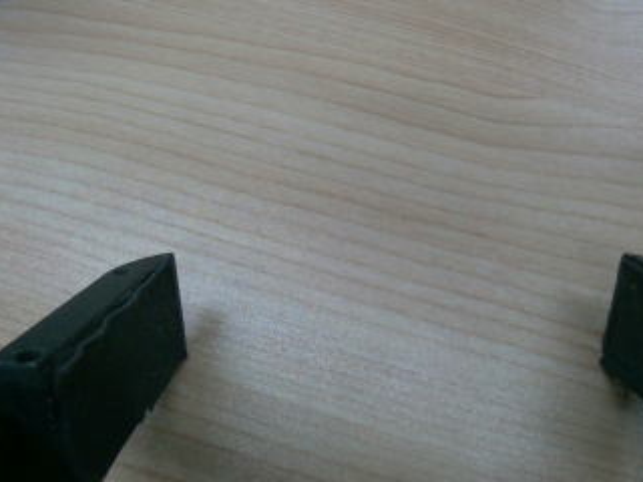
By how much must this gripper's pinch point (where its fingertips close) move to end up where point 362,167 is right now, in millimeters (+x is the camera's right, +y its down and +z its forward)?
(-6, -26, 5)

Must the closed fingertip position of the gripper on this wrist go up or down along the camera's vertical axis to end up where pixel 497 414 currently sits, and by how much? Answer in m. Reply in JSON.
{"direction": "down", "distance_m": 0.029}

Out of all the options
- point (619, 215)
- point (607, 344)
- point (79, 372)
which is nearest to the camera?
point (79, 372)

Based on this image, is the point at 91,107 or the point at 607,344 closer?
the point at 607,344

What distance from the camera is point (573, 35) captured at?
0.13 metres

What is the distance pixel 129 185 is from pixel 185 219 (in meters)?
0.02

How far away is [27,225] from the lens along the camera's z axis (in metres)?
0.12

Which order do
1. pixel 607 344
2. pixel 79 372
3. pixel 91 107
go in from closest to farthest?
pixel 79 372, pixel 607 344, pixel 91 107

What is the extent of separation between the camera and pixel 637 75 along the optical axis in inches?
4.92

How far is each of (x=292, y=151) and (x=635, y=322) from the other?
0.09 m

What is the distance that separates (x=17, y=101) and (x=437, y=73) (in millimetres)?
126

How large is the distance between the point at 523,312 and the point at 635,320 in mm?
25

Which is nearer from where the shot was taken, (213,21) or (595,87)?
(595,87)

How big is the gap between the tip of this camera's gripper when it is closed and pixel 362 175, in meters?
0.03

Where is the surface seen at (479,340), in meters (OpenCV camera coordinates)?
(0.035, 0.022, 0.093)

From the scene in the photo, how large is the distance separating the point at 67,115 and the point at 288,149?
0.220 feet

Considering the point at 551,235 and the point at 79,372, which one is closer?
the point at 79,372

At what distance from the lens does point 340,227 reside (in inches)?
4.28

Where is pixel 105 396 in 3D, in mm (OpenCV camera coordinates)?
(-31, 22, 64)

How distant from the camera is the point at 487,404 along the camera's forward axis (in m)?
0.09

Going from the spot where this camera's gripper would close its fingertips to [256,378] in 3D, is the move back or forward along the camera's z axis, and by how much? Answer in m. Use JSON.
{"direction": "back", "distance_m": 0.018}

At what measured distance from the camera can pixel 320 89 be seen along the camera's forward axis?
0.13 metres

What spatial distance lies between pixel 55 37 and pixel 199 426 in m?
0.14

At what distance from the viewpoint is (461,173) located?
0.371 ft

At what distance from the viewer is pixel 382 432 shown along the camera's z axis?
0.09 metres

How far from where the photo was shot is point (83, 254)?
0.364 feet

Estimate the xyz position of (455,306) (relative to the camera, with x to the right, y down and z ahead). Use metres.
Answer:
(0.030, 0.015, 0.097)
